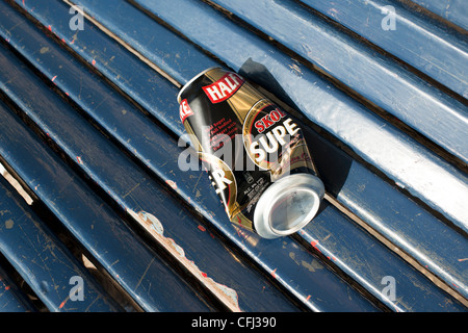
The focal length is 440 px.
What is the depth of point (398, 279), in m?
0.383
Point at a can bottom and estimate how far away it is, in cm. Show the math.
Position in the image: (288, 205)
Edge pixels: (257, 231), (319, 179)
Span in the image = √((319 − 257)² + (231 − 179)²) = 81 px
Real span ≈ 6.7 cm
Depth = focal length × real span / span in the image = 440 × 6.7 / 81 = 36.4 cm
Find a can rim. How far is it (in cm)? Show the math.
Position in the image: (192, 80)
Edge pixels: (177, 95), (217, 66)
Span in the image = √((217 − 177)² + (95 − 66)²) = 49 px
Real span ≈ 4.2 cm
Depth = focal length × real span / span in the image = 440 × 4.2 / 49 = 37.7 cm
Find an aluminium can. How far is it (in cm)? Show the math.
Position in the image: (250, 153)
Edge pixels: (198, 76), (300, 228)
Span in the image = √((300 − 198)² + (228 − 76)²) = 183 px
Real span ≈ 15.0 cm
Depth = focal length × real span / span in the image = 440 × 15.0 / 183 = 36.1 cm
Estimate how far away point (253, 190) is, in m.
0.352
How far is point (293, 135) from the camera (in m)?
0.366
